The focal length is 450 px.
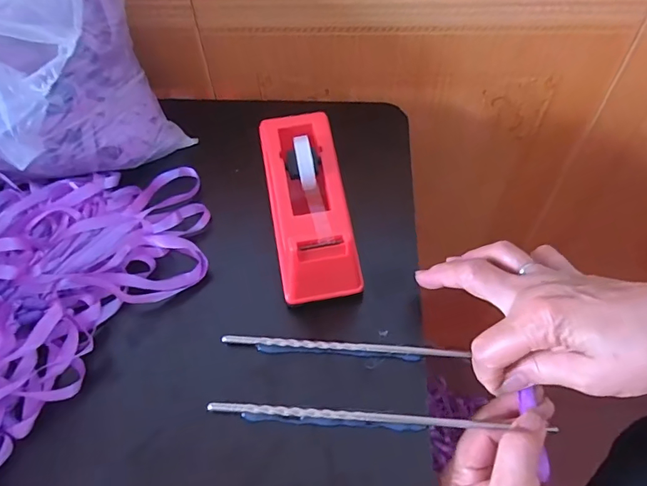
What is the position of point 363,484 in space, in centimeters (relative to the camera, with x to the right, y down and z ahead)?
(2.4, 14.5, 27.3)

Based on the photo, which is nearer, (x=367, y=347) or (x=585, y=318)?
(x=585, y=318)

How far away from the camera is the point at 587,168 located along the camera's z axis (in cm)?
59.5

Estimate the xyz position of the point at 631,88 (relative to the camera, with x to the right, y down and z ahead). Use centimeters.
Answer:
(34.4, -17.2, 50.6)

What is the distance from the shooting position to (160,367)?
1.059 feet

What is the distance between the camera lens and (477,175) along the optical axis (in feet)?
2.225

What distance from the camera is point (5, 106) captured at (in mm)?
322

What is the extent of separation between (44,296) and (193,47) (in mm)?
309

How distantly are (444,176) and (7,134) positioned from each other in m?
0.563

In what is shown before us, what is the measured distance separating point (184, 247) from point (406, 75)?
1.047ft

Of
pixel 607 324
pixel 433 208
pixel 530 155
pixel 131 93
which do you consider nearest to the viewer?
pixel 607 324

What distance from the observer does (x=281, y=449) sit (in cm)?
28.1

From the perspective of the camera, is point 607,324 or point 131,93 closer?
point 607,324

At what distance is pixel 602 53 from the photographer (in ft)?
1.586

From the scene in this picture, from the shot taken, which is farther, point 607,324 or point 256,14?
point 256,14

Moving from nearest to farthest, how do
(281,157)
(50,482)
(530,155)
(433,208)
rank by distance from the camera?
(50,482)
(281,157)
(530,155)
(433,208)

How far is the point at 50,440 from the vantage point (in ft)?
0.974

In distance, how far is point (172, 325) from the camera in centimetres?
34.7

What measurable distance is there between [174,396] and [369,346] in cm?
13.8

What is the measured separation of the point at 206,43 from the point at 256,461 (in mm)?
426

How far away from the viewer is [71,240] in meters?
0.369

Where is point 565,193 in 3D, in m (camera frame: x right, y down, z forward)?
(0.334, -0.069, 0.626)

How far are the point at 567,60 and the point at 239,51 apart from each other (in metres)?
0.360
